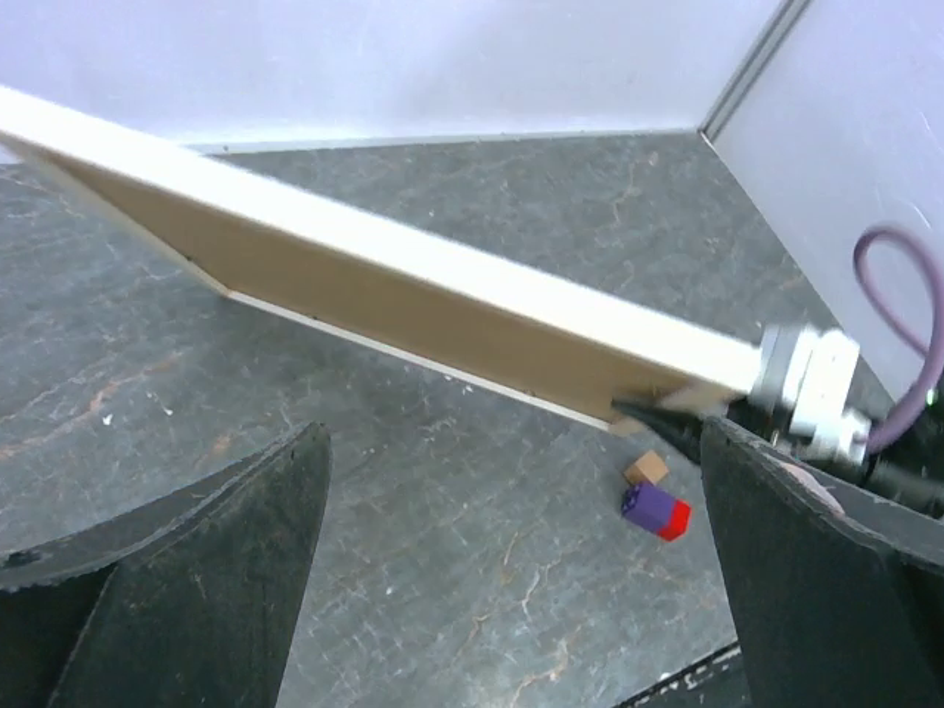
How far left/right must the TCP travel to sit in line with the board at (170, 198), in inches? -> Left: 6.9 inches
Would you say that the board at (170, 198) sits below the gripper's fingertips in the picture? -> No
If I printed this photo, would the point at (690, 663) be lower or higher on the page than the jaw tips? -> Lower
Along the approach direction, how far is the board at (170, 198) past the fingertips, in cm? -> 18.7 centimetres
